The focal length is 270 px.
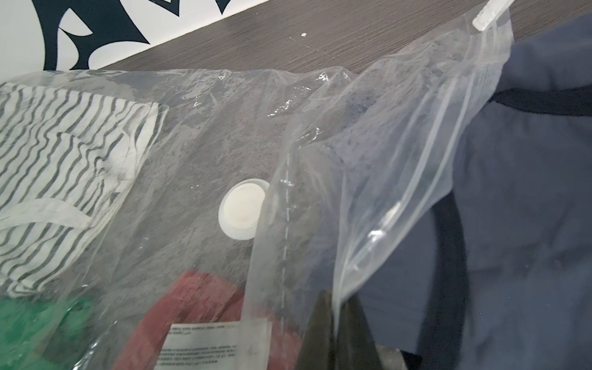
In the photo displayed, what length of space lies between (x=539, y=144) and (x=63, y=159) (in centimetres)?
48.0

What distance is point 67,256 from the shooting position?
0.284 meters

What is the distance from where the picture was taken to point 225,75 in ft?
1.181

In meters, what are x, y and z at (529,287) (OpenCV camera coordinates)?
(0.147, 0.061, 0.158)

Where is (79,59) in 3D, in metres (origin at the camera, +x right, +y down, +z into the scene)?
(-0.324, -0.181, 0.436)

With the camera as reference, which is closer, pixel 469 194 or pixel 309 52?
pixel 469 194

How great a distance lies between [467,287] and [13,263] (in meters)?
0.389

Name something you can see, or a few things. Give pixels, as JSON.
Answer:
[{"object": "white slider clip", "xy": [495, 6]}]

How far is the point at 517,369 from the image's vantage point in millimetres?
144

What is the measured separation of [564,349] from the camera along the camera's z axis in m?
0.143

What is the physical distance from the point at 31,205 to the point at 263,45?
31.5 centimetres

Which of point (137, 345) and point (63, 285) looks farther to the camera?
point (63, 285)

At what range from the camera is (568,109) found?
0.643ft

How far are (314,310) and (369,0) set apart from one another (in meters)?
0.434

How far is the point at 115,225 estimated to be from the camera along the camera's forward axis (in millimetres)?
289

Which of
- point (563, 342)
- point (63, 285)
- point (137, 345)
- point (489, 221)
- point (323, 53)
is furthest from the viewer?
point (323, 53)

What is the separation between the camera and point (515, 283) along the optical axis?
162 mm

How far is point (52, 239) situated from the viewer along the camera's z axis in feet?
0.969
